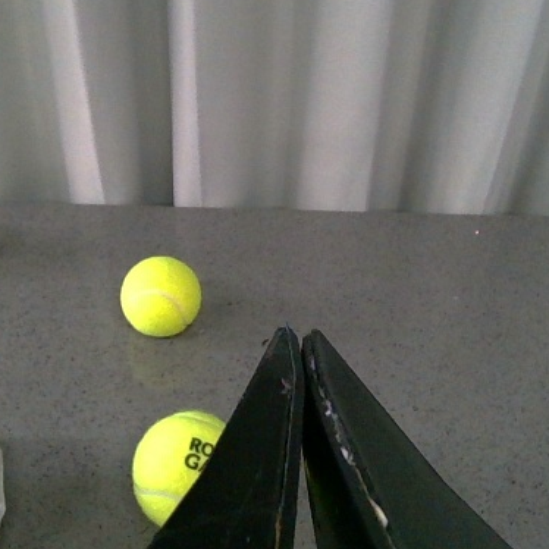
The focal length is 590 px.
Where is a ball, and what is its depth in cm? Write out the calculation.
Position in the image: (173, 449)
Opposite edges: (139, 503), (201, 411)
Span in the image = √((201 − 139)² + (503 − 411)²) = 111 px
True span ≈ 6.2 cm
Depth = focal length × true span / span in the image = 590 × 6.2 / 111 = 33.0 cm
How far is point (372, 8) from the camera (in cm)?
57.8
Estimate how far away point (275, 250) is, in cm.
62.6
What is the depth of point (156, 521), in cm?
33.3
